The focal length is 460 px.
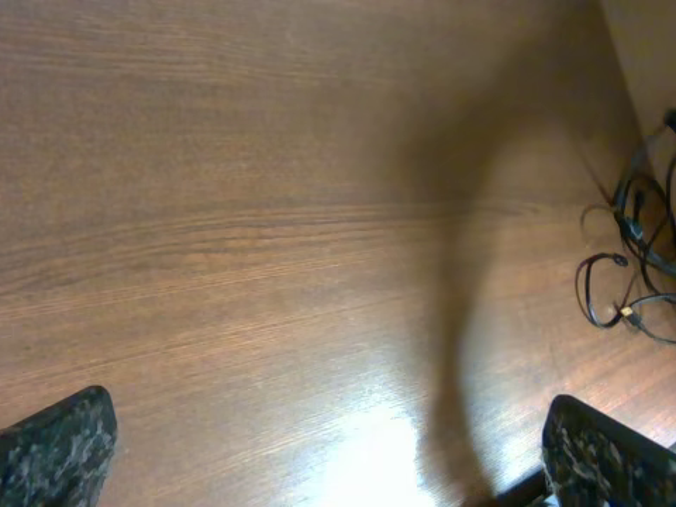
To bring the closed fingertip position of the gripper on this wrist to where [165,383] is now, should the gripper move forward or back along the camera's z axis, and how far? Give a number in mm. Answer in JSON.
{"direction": "forward", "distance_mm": 264}

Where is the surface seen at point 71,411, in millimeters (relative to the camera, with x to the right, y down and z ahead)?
(-47, 28, 81)

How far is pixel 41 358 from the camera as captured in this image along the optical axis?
1.058 ft

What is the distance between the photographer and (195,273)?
388 millimetres

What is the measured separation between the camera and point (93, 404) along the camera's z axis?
87mm

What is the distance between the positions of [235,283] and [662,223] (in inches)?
31.29

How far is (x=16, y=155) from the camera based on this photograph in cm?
34.1

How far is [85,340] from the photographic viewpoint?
0.338m

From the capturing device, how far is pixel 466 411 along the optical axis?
0.503 m

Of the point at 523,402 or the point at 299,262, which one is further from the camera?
the point at 523,402

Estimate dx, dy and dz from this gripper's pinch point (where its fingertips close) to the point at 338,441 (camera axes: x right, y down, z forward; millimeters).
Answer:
(1, 139, 325)

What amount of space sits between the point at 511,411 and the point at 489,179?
0.959ft

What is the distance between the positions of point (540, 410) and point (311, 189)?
0.391 meters

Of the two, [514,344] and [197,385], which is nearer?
[197,385]

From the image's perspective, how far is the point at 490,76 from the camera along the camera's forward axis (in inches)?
25.63

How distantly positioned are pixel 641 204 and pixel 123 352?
838mm

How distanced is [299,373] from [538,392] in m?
0.330

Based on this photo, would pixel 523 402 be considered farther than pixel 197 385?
Yes

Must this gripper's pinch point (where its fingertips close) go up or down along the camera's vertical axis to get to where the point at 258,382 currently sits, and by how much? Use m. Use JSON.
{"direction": "down", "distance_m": 0.077}

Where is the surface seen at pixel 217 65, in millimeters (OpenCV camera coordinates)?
(-116, -181, 440)

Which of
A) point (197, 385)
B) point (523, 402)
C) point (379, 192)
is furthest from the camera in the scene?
point (523, 402)

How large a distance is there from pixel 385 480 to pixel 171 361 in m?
0.233

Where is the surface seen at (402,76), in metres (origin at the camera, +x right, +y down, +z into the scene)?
(0.078, -0.217, 0.561)

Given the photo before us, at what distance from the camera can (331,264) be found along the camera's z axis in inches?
17.95

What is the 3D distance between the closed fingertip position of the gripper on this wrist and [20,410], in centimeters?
31.4

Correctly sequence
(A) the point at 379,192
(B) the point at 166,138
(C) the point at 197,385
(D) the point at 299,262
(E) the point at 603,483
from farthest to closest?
(A) the point at 379,192 → (D) the point at 299,262 → (B) the point at 166,138 → (C) the point at 197,385 → (E) the point at 603,483

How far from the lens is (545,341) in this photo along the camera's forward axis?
1.944ft
